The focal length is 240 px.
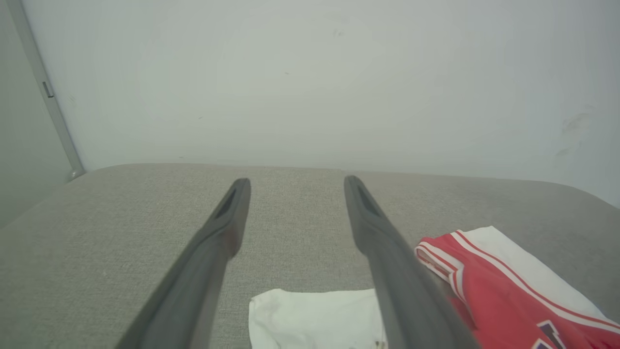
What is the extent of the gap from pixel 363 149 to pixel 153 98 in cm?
53.2

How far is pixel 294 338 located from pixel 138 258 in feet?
0.608

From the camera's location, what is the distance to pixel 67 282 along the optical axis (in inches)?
8.71

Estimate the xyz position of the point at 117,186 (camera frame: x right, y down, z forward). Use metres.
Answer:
(-0.308, 0.031, 0.377)

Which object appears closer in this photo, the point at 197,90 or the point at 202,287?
the point at 202,287

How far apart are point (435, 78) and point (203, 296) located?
0.651 meters

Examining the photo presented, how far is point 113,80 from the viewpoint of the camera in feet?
1.734

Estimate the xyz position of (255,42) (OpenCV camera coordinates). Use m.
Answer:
(-0.114, -0.270, 0.511)

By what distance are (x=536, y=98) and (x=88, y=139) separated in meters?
1.178

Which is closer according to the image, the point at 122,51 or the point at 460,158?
the point at 122,51

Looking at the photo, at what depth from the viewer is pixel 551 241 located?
12.74 inches

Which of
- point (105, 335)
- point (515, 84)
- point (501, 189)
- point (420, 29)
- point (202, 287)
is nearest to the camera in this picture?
point (202, 287)

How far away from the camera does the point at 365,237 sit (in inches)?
3.10

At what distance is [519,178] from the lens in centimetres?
71.5

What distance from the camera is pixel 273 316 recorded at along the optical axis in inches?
8.26

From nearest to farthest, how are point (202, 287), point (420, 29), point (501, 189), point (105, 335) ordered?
point (202, 287) < point (105, 335) < point (501, 189) < point (420, 29)

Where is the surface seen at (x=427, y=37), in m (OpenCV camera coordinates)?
(0.268, -0.290, 0.523)

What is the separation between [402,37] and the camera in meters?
0.520

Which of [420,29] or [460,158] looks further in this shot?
[460,158]

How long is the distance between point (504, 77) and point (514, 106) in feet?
0.303

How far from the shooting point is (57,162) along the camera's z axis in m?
0.555

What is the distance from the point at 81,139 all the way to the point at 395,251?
0.810m

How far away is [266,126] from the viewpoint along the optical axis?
0.596 metres
